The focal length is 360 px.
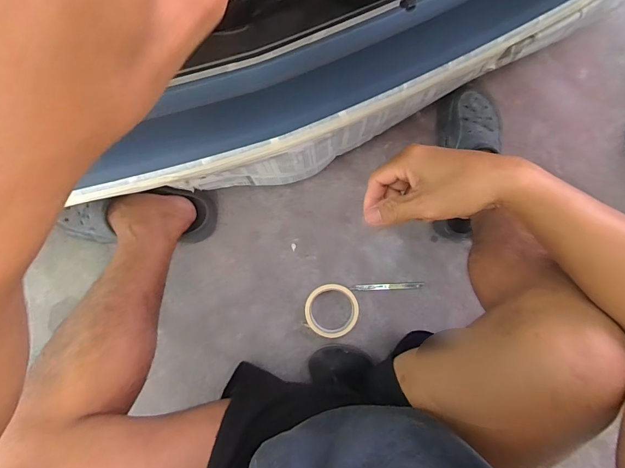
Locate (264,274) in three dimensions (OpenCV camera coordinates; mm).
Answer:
(-86, 74, 676)

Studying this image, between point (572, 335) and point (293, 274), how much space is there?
470mm

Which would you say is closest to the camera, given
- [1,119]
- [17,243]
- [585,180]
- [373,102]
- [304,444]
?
[1,119]

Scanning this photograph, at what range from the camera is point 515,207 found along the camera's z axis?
0.291 m

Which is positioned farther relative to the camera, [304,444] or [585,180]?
[585,180]

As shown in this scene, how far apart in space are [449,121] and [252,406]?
57.2cm

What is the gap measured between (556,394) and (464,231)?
1.210ft

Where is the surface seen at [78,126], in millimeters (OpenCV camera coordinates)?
(-58, -27, 96)

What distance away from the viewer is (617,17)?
0.664 metres

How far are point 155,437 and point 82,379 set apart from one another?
0.367ft

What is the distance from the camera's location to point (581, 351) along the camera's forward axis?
10.52 inches

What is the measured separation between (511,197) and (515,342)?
0.429 ft

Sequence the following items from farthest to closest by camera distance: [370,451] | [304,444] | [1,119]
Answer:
[304,444]
[370,451]
[1,119]

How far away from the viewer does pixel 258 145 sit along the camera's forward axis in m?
0.486

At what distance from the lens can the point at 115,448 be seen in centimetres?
42.9

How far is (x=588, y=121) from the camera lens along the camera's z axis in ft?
2.213

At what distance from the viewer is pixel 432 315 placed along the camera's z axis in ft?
2.199

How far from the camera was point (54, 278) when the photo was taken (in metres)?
0.662

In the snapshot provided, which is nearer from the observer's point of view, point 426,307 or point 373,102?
point 373,102

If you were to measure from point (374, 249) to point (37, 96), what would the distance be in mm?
627

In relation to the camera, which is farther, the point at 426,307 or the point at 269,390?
the point at 426,307

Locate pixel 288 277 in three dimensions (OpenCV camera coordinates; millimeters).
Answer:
(-41, 82, 674)

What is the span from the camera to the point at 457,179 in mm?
298
